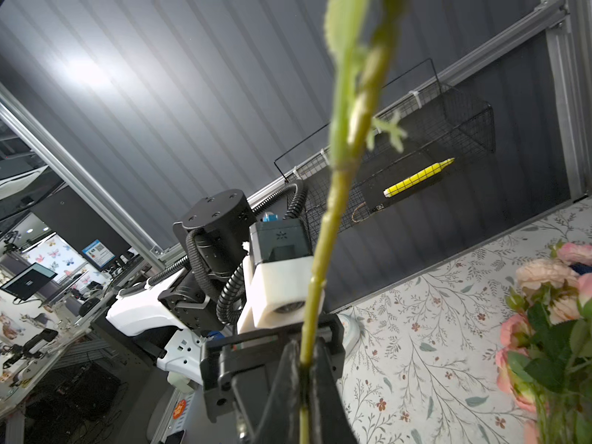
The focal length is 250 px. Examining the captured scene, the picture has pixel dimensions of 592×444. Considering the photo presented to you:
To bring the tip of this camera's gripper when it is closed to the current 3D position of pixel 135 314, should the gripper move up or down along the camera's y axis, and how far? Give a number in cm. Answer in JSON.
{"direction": "down", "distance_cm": 7.6}

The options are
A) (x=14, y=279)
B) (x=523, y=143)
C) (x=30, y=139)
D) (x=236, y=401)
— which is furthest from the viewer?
(x=14, y=279)

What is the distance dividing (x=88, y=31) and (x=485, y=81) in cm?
79.4

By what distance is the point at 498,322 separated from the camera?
450 mm

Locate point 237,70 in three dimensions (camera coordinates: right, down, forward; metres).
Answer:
(-0.118, -0.290, 0.506)

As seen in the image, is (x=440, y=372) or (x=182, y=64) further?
(x=182, y=64)

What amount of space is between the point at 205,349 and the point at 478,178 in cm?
66.3

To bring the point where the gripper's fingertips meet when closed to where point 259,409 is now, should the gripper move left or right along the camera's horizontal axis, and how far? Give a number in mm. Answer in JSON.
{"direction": "left", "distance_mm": 23}

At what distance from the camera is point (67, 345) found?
7.853 ft

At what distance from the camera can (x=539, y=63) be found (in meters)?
0.464

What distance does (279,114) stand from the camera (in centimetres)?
53.8

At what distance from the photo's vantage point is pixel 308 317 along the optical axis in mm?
86

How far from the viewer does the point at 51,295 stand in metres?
2.649

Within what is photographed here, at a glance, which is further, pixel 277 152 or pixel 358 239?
pixel 358 239

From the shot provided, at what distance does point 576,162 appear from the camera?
0.532m

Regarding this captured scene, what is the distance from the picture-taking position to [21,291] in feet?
8.212

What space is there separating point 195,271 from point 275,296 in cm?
13.6

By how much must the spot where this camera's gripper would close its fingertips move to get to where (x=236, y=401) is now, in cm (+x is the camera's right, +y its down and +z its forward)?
(-3.7, 4.8, 5.1)

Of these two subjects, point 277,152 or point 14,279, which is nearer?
point 277,152

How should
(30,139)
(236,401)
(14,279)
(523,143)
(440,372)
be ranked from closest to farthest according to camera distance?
(236,401), (440,372), (523,143), (30,139), (14,279)

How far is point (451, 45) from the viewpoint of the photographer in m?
0.460

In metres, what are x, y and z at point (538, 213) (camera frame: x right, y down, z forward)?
(0.616, -0.020, 0.603)

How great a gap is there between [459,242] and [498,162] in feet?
0.682

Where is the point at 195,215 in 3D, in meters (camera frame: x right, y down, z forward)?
(-0.088, -0.005, 0.223)

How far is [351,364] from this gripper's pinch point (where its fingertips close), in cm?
54.9

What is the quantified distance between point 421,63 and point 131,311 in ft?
2.110

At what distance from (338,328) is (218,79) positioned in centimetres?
51.8
